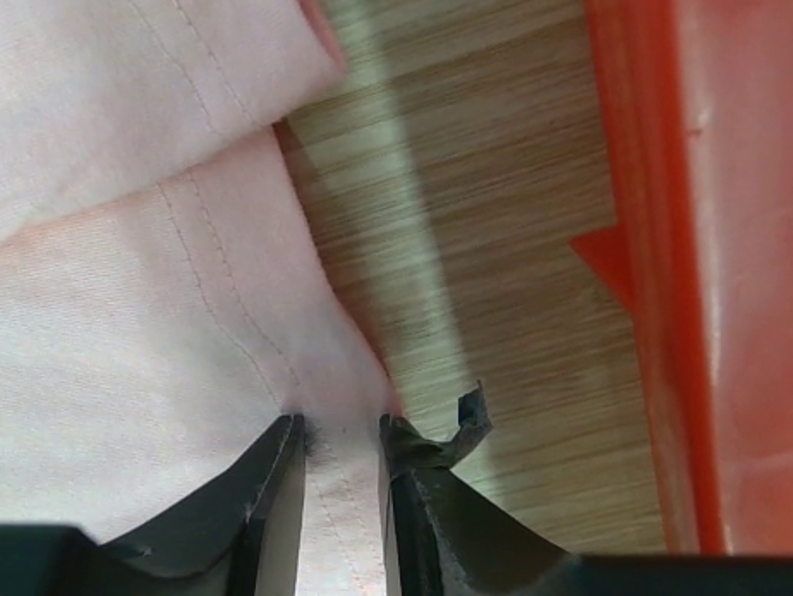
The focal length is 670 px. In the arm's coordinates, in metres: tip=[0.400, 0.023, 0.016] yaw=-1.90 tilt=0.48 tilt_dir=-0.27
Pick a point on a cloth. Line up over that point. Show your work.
Cloth: pixel (66, 292)
Spot straight below the gripper: (340, 428)
Error right in the image ≈ -0.057 m
Error up in the image ≈ 0.031 m
Image right, in the arm's axes = (cos(yaw), sin(yaw)) = (cos(-1.90), sin(-1.90)) = (-0.323, -0.946)
Image up, in the arm's axes = (-sin(yaw), cos(yaw)) = (0.946, -0.323)
Move = error right × image right + error up × image up = -0.057 × (-0.323, -0.946) + 0.031 × (0.946, -0.323) = (0.048, 0.044) m
Goal = tip + move = (0.400, 0.023) + (0.048, 0.044) = (0.448, 0.067) m
Length of the move = √(0.048² + 0.044²) = 0.065 m
Lined up before moving (within 0.02 m)? 0.065 ≥ 0.02, so no
